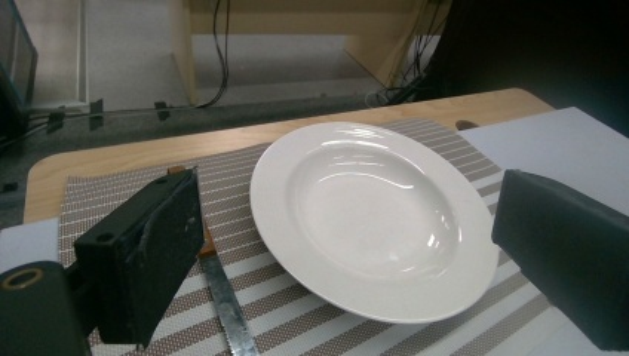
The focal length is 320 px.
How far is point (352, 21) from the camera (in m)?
1.58
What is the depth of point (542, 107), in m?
0.60
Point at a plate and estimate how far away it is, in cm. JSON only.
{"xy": [373, 217], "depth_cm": 29.4}
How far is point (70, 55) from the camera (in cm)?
161.3
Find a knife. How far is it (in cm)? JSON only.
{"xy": [232, 319], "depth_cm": 21.3}
